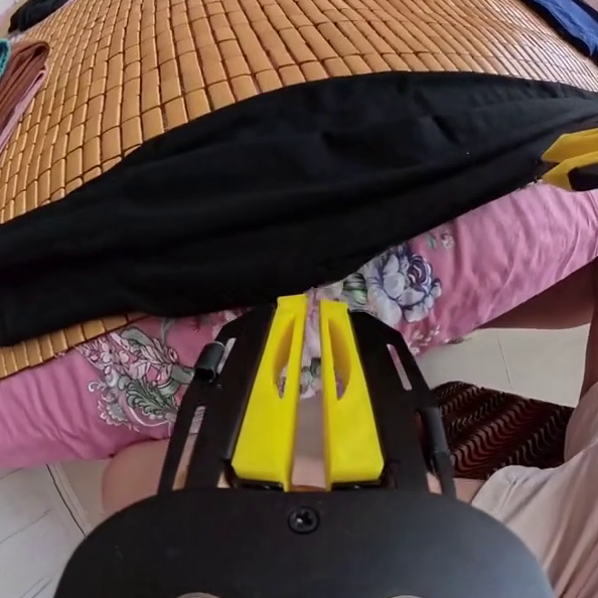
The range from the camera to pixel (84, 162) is 24.4 cm.
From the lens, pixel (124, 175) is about 22.8 cm away.
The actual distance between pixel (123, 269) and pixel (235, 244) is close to 10.4 cm.
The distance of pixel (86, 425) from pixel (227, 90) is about 38.0 cm.
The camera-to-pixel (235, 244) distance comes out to 22.4 cm.
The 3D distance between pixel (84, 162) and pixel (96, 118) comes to 6.7 cm.
